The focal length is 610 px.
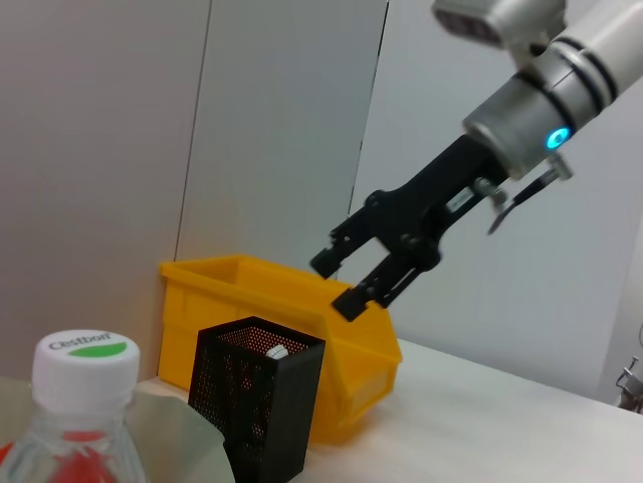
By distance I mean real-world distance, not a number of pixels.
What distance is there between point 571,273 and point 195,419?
613 millimetres

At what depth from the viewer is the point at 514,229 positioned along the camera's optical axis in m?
0.875

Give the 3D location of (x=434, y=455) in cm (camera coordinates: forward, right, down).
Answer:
(56.6, 11.0, 19.4)

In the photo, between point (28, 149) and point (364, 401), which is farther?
point (364, 401)

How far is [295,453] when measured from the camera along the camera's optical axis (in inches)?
18.68

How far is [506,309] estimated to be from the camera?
888 mm

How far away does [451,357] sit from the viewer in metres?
0.882

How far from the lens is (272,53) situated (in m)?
0.682

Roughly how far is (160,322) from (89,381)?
1.422 feet

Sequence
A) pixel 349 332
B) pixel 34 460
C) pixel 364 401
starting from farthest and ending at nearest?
pixel 349 332 → pixel 364 401 → pixel 34 460

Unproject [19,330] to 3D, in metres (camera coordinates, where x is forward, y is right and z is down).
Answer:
(0.469, -0.224, 0.066)

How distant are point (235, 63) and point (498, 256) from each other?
1.567ft

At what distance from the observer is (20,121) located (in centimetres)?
42.9

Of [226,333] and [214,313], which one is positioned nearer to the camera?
[226,333]

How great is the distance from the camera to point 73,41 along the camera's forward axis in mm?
451

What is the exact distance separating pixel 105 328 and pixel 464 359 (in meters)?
0.529

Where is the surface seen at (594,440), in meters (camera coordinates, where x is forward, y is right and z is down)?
(0.672, 0.303, 0.213)

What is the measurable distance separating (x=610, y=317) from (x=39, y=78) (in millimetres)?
750

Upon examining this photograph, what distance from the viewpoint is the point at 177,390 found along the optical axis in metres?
0.602

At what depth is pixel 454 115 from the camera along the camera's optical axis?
899 millimetres

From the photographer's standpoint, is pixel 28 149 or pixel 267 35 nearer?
pixel 28 149

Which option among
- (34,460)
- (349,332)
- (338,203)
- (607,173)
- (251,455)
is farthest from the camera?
(338,203)

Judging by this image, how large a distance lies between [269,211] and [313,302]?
150mm
